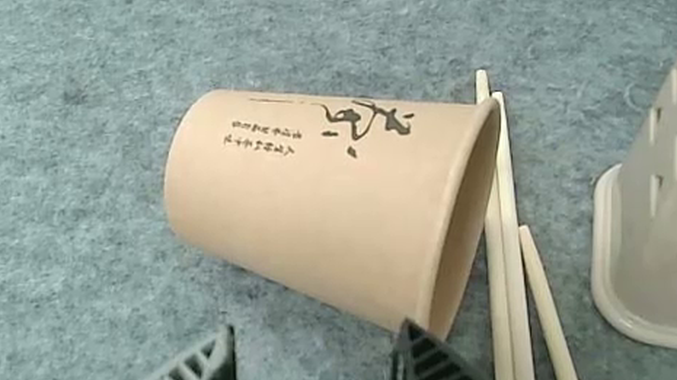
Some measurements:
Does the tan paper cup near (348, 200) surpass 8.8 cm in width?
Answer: No.
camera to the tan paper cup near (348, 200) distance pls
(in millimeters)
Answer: 154 mm.
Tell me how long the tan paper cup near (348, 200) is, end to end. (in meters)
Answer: 0.093 m.
